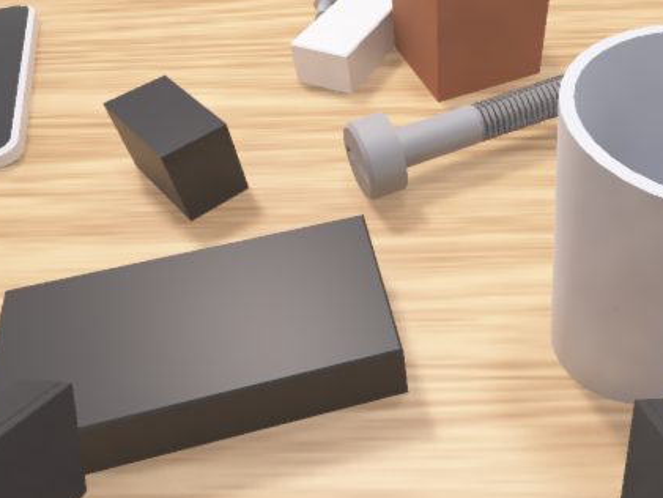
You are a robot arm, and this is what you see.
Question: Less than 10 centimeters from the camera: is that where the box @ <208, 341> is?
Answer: No

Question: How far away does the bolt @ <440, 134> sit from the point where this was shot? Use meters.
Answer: Roughly 0.223 meters

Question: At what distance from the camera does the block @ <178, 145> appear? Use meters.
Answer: Roughly 0.221 meters

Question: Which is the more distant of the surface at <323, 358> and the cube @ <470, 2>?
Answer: The cube @ <470, 2>

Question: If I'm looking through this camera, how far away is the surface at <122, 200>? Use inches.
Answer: Roughly 10.0 inches

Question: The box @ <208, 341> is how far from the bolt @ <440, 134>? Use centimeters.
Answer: Roughly 11.5 centimeters

